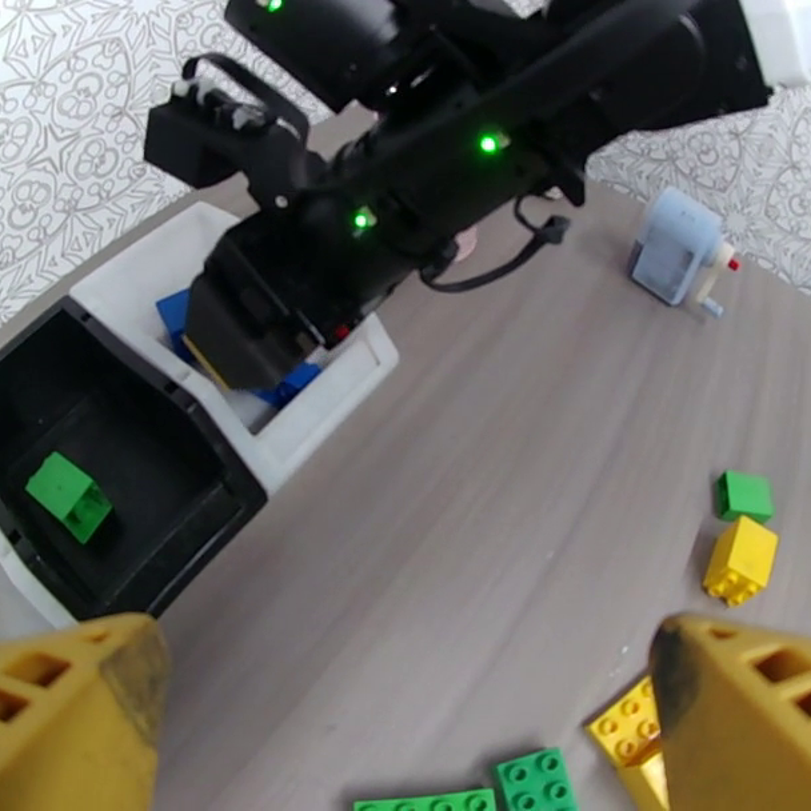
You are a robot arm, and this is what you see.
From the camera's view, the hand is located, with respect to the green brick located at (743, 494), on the left.
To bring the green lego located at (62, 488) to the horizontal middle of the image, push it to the right.
